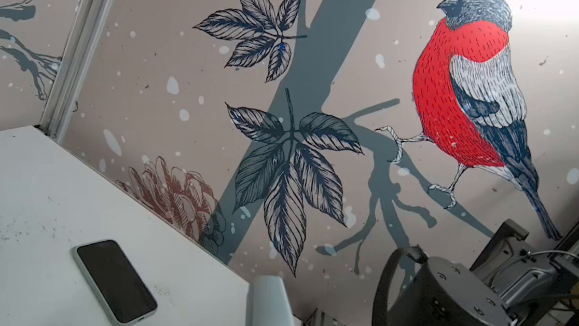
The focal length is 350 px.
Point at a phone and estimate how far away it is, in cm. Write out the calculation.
Location: (123, 295)
Opposite edges: (91, 243), (139, 320)
Size in pixels = sqrt((139 - 91)^2 + (320 - 243)^2) = 91 px
True size: about 14.7 cm
Depth = focal length * true size / size in pixels = 350 * 14.7 / 91 = 56.5 cm
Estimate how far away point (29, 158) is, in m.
0.680
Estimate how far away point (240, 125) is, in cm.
71.9
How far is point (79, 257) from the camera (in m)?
0.544
